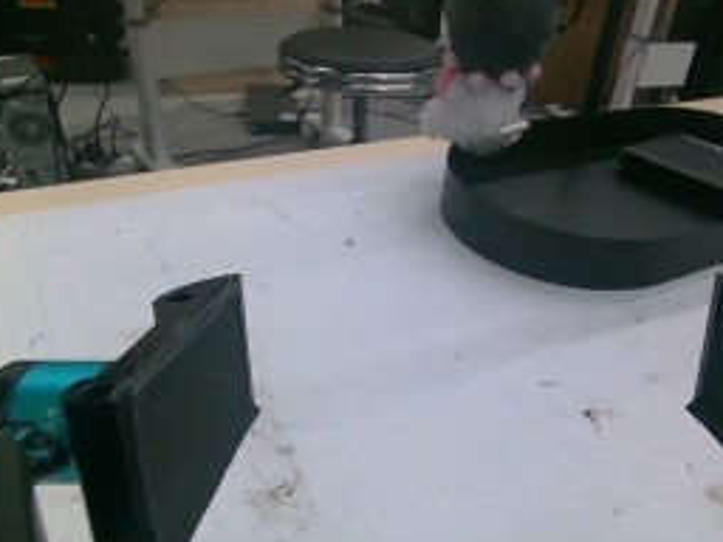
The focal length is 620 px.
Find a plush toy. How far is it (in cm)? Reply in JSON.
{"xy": [501, 1], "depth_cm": 30.5}
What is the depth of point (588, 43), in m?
2.532
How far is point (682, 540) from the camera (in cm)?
19.5
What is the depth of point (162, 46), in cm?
161.5
